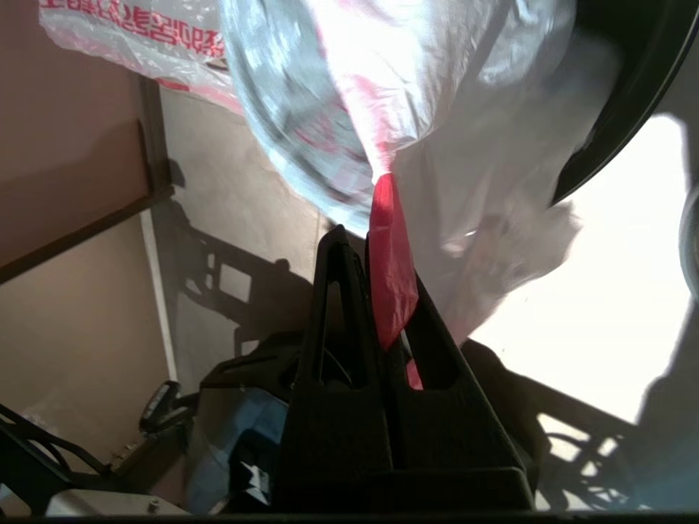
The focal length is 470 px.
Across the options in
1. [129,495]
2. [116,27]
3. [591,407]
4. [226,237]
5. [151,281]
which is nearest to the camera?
[129,495]

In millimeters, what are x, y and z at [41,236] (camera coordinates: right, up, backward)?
(-446, 36, -649)

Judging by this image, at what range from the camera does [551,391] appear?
657mm

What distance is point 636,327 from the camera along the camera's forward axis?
0.562 metres

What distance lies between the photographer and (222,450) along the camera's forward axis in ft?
2.175

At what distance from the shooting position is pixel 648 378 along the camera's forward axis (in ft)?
1.910

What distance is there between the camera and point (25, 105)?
1.843 ft

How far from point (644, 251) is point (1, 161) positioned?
2.493 feet

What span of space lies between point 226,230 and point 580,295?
1.849ft

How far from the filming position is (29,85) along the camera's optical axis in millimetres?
557

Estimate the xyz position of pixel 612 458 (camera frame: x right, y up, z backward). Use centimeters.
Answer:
(35.8, -27.0, -65.7)

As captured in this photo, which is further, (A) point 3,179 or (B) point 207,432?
(B) point 207,432

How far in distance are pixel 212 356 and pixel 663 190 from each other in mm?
885

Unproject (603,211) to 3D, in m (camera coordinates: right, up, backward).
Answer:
(0.271, 0.054, -0.517)

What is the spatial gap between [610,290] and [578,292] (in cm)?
3.3

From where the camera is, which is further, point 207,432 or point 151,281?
point 151,281

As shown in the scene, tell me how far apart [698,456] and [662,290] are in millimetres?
236

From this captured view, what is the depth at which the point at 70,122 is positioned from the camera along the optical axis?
0.626m

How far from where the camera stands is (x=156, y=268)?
39.43 inches

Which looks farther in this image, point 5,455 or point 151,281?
point 151,281

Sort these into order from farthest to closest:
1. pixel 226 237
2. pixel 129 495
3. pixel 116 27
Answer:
pixel 226 237 → pixel 116 27 → pixel 129 495

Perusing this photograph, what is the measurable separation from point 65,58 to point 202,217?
32.9 cm

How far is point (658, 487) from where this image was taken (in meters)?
0.643
